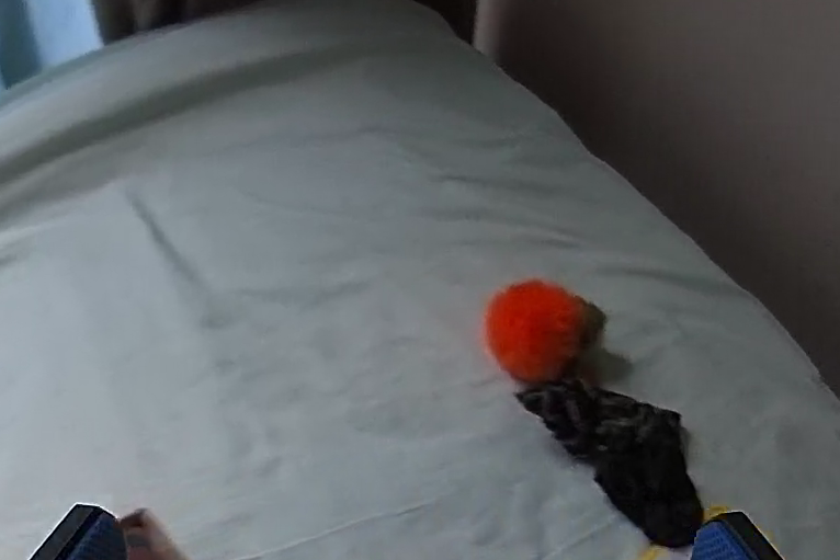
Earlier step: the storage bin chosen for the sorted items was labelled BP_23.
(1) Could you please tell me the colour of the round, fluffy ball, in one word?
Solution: Orange
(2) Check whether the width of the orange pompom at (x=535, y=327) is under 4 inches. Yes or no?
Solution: yes
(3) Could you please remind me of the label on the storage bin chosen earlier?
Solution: It was BP_23.
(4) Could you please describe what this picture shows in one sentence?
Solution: A gripper's tips are visible at the bottom edge, above a pale, wrinkled sheet with a bright orange fluffy ball and a crumpled black item lying on it.
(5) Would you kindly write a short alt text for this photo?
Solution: A fluffy orange ball and a dark crumpled item on a pale sheet.
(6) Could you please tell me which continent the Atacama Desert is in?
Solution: The Atacama Desert is in South America.
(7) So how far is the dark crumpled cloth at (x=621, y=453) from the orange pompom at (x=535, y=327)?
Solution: 4.5 inches
